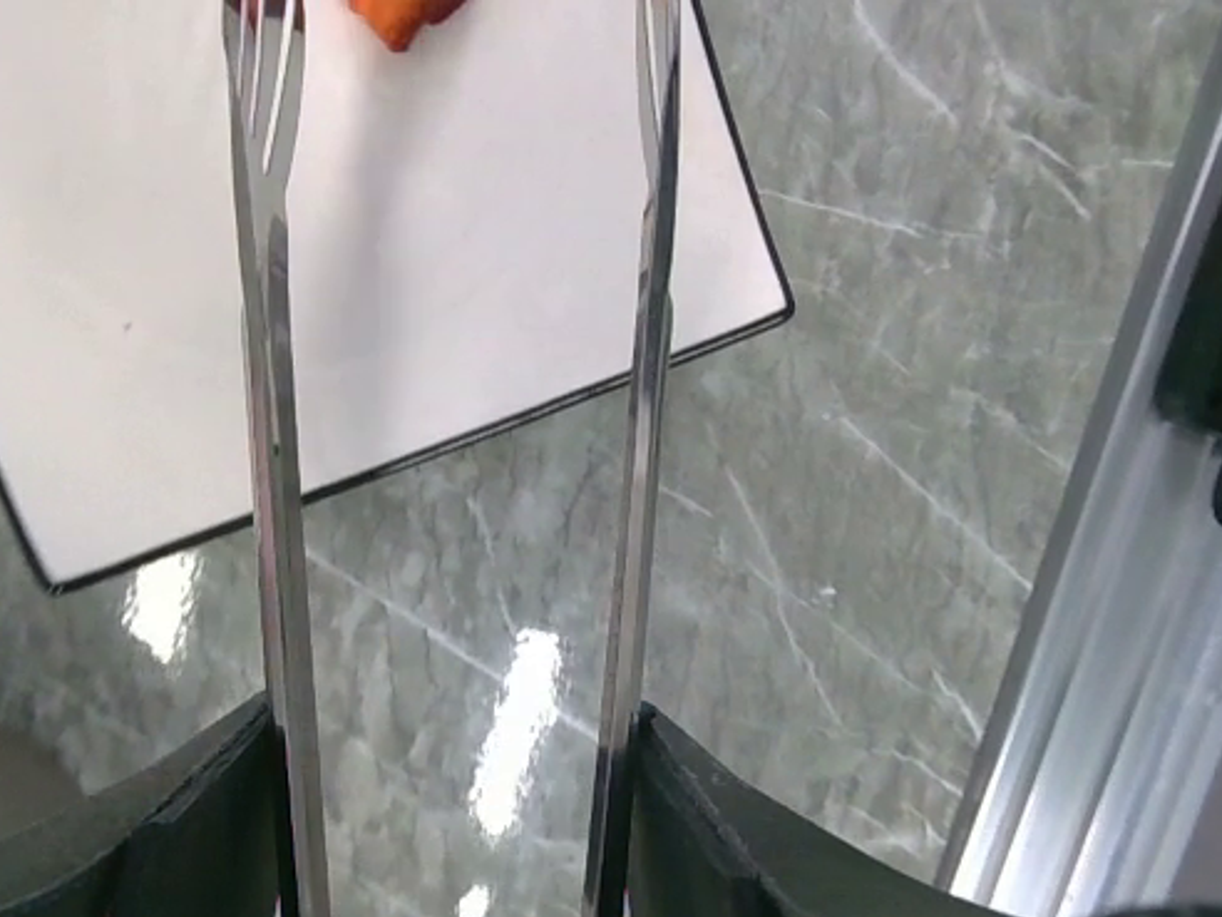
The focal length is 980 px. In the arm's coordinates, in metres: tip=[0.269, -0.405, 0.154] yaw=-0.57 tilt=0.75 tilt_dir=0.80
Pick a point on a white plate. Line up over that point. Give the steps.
White plate: pixel (38, 142)
Spot straight below the gripper: (395, 592)
Error right in the image ≈ -0.088 m
Error up in the image ≈ 0.116 m
Image right, in the arm's axes = (cos(yaw), sin(yaw)) = (cos(-0.57), sin(-0.57)) = (0.842, -0.540)
Image up, in the arm's axes = (-sin(yaw), cos(yaw)) = (0.540, 0.842)
Move = error right × image right + error up × image up = -0.088 × (0.842, -0.540) + 0.116 × (0.540, 0.842) = (-0.011, 0.145) m
Goal = tip + move = (0.269, -0.405) + (-0.011, 0.145) = (0.258, -0.260) m
Length of the move = √((-0.011)² + 0.145²) = 0.145 m
Lined up before moving (within 0.02 m)? 0.145 ≥ 0.02, so no
